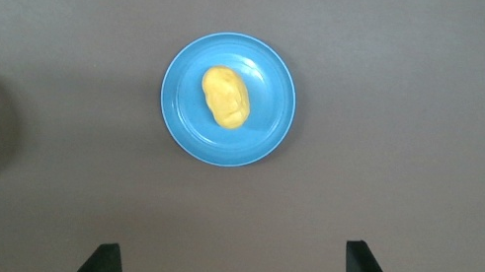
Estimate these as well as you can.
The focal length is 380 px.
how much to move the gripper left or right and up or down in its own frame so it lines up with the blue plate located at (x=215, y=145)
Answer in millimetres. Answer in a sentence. Aligning the claw with the blue plate located at (x=215, y=145) in the gripper's own frame takes 51 millimetres left and 43 millimetres down.
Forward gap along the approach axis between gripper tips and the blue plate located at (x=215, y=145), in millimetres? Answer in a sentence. Along where the gripper points, the separation between its tips and the blue plate located at (x=215, y=145) is 417 millimetres.
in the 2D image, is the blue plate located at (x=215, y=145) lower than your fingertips No.
